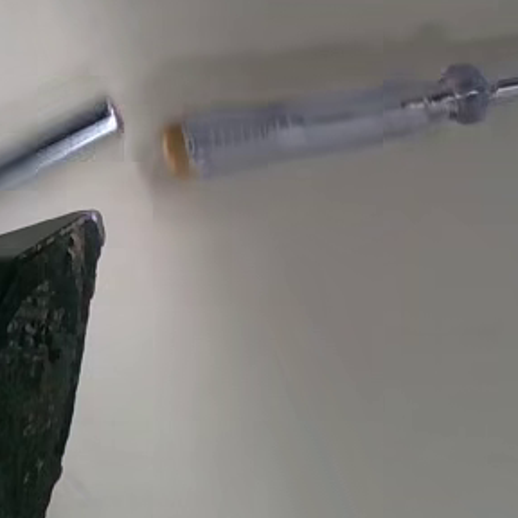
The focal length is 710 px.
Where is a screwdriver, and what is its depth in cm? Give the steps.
Location: (218, 142)
Edges: (459, 65), (470, 123)
Apparent size = √((470 - 459)² + (123 - 65)²) = 59 px
True size ≈ 1.3 cm
Depth = focal length × true size / apparent size = 710 × 1.3 / 59 = 15.6 cm
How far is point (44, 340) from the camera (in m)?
0.079
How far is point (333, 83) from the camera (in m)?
0.151
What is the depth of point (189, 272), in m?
0.146
